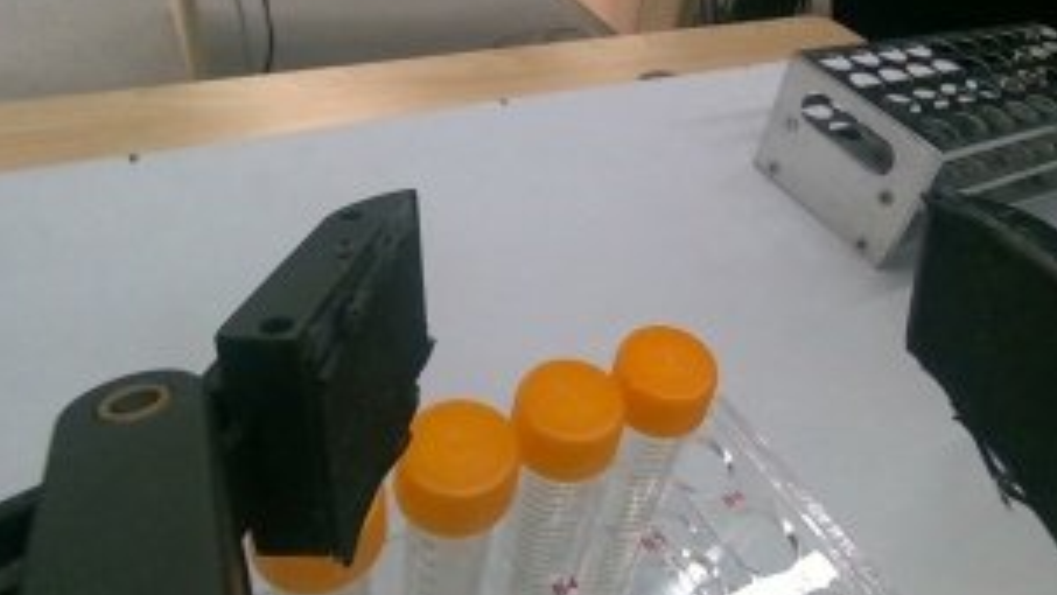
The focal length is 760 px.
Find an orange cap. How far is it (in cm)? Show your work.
Location: (460, 463)
Opposite edges: (435, 534), (484, 407)
Size in pixels = √((484 - 435)² + (534 - 407)²) = 136 px
True size ≈ 2.2 cm
Distance = focal length × true size / size in pixels = 760 × 2.2 / 136 = 12.3 cm
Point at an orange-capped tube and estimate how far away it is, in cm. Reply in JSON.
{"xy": [320, 589], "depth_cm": 9.5}
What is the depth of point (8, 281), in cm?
29.2
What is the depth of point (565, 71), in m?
0.55
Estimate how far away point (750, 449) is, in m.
0.20
